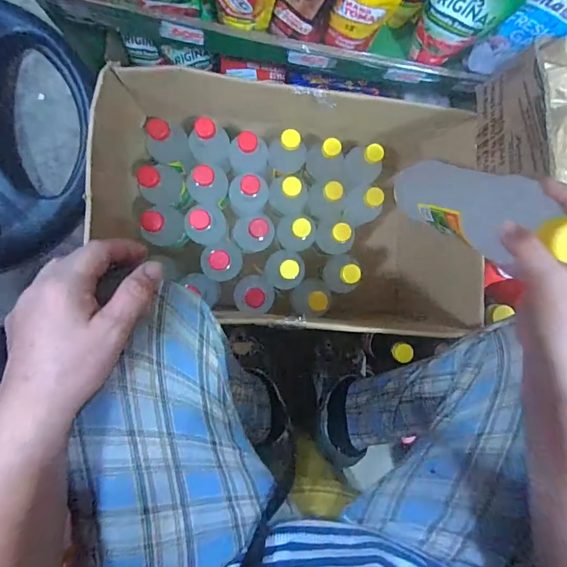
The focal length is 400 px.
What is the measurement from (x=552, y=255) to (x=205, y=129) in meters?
0.48

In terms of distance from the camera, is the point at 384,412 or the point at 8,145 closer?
the point at 384,412

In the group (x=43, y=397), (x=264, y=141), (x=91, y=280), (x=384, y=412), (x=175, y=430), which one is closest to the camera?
(x=43, y=397)

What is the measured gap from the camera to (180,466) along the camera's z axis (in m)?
0.33

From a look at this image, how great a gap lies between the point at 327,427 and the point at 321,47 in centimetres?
55.3

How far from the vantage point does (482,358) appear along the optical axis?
401mm

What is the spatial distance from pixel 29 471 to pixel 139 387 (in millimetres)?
74

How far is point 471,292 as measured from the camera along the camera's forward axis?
21.04 inches

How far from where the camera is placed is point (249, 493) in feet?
1.21

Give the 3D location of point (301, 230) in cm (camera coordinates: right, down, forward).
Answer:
(2.8, -8.0, 59.5)

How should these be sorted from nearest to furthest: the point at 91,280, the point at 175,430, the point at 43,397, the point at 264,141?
the point at 43,397 < the point at 91,280 < the point at 175,430 < the point at 264,141

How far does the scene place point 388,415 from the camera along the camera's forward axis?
0.56 m

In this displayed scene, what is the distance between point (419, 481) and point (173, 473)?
22.8 centimetres

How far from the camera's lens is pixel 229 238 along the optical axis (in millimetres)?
661

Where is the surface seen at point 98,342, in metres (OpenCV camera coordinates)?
(-0.117, 0.036, 0.275)

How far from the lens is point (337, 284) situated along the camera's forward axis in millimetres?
669

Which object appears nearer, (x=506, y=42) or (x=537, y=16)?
(x=537, y=16)

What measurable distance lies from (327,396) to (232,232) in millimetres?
309

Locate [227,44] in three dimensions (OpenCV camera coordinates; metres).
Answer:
(-0.091, -0.390, 0.626)

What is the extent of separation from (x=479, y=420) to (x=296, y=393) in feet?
1.27

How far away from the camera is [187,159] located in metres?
0.66

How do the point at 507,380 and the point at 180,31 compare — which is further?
the point at 180,31

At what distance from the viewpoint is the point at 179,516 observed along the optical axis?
1.074 feet
